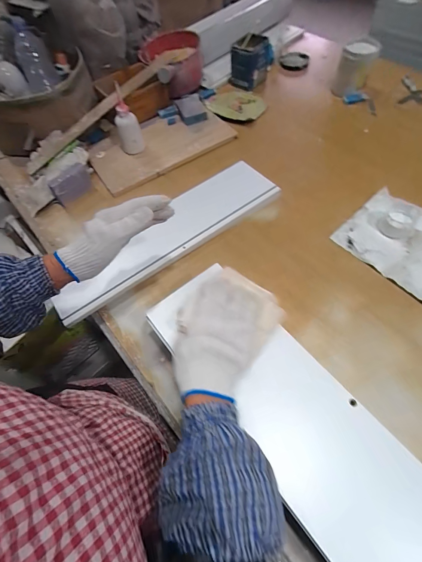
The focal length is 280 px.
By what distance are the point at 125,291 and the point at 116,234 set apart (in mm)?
232

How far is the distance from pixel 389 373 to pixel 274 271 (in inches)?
10.61

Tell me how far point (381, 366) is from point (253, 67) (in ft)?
2.967

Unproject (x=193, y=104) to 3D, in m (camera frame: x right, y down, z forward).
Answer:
(-0.055, -0.544, 0.871)

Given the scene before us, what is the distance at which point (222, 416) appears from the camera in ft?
0.988

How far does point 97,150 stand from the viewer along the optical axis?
0.826m

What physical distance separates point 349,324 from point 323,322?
1.77 inches

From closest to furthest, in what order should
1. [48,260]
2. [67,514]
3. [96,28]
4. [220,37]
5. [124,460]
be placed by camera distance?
1. [67,514]
2. [124,460]
3. [48,260]
4. [96,28]
5. [220,37]

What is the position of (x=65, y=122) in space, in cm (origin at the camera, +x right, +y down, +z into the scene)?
(-41.6, -45.4, 81.0)

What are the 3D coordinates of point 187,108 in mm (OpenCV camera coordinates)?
(-71, -527, 861)

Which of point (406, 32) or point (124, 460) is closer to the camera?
point (124, 460)

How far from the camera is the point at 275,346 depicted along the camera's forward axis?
1.284 ft

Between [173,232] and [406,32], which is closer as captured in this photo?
[173,232]

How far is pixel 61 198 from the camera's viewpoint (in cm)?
71.3

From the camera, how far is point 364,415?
1.141ft

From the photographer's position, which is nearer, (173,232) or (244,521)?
(244,521)

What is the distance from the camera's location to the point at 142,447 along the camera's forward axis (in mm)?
346

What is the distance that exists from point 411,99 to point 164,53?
79.1 cm

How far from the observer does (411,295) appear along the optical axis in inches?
21.03

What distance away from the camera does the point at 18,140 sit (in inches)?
32.43

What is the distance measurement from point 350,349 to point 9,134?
3.369 feet

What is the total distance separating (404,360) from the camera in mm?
481

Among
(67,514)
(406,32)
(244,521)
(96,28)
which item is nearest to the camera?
(67,514)
